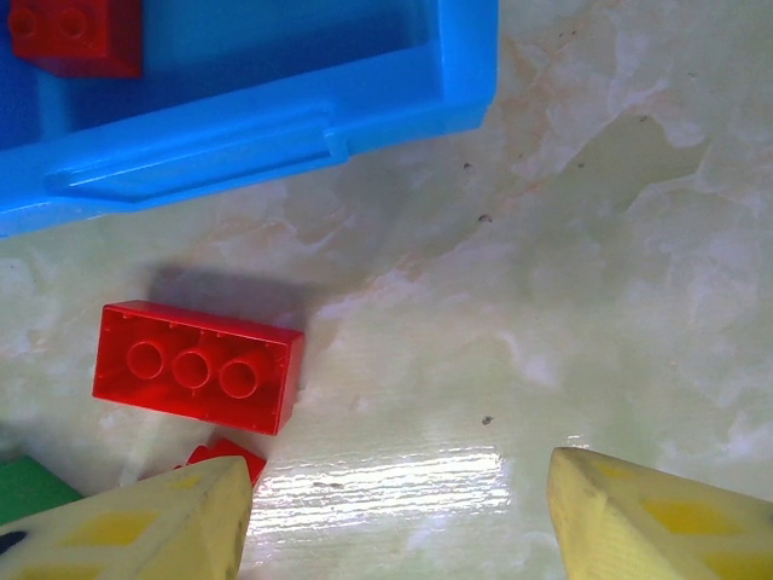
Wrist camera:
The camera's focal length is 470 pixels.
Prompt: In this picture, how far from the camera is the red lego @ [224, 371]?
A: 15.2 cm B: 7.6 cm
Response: A

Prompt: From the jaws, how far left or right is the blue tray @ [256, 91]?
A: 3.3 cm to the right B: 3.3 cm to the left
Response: B

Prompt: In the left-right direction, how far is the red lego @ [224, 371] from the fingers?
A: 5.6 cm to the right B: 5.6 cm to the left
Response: B

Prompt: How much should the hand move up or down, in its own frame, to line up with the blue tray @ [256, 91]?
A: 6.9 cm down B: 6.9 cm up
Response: B

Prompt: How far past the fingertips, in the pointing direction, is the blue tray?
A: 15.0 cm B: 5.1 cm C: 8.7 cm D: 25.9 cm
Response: B

